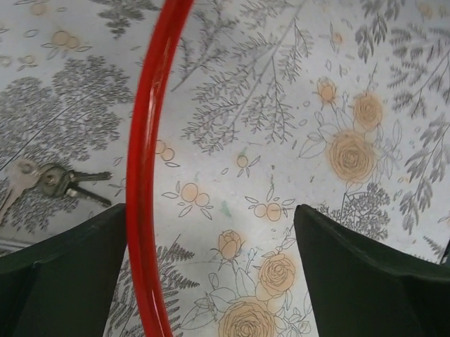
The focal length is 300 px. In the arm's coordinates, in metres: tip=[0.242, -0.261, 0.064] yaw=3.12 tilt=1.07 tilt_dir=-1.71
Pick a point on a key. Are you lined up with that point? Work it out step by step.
Key: at (22, 168)
Spot straight below the gripper: (195, 214)
Error right in the image ≈ -0.107 m
Error up in the image ≈ 0.026 m
Image right, in the arm's axes = (cos(yaw), sin(yaw)) = (cos(3.12), sin(3.12)) = (-1.000, 0.022)
Image up, in the arm's axes = (-sin(yaw), cos(yaw)) = (-0.022, -1.000)
Move = error right × image right + error up × image up = -0.107 × (-1.000, 0.022) + 0.026 × (-0.022, -1.000) = (0.106, -0.028) m
Target = tip + move = (0.242, -0.261) + (0.106, -0.028) = (0.348, -0.289) m
Length of the move = √(0.106² + (-0.028)²) = 0.110 m
Lined up (within 0.02 m)? 0.110 ≥ 0.02, so no
